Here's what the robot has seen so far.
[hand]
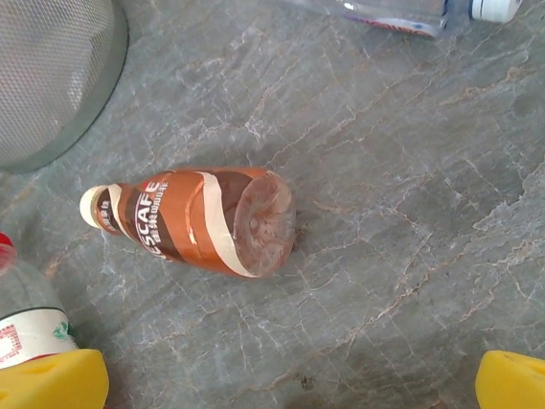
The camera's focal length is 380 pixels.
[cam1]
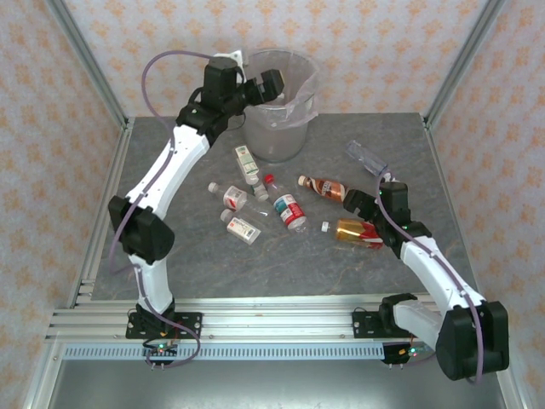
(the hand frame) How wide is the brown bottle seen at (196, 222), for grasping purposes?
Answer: Roughly 5.2 cm.
